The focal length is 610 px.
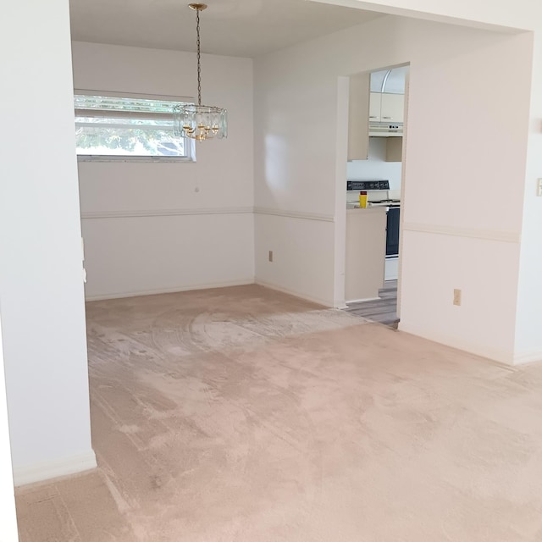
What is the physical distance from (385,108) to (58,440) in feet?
17.6

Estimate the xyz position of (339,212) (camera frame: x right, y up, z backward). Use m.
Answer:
(0.61, 0.53, -5.48)

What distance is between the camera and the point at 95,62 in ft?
18.6

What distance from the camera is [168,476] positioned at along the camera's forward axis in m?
2.56

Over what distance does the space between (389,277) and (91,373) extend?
3.87 metres

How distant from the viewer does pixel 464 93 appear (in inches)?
161

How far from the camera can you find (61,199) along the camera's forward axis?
2420mm

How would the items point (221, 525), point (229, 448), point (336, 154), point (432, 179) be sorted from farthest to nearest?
1. point (336, 154)
2. point (432, 179)
3. point (229, 448)
4. point (221, 525)

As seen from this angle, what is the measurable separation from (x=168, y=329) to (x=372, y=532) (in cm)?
299

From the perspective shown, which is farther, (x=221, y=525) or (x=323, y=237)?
(x=323, y=237)

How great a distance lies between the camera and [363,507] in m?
2.31

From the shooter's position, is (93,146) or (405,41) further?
(93,146)

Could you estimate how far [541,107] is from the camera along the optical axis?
12.2 ft

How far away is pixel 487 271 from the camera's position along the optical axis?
4.04 meters

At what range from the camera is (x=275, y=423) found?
3.06 metres

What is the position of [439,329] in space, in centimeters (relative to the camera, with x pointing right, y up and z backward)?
(122, -43, -445)

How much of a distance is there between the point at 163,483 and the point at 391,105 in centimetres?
540

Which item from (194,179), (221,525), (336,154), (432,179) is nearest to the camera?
(221,525)

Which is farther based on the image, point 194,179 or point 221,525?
point 194,179

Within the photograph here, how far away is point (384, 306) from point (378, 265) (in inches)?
18.5

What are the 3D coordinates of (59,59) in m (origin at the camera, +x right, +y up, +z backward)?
(-0.81, 0.81, -2.34)

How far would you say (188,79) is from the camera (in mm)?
6137

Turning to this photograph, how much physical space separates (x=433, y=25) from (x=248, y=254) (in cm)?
327
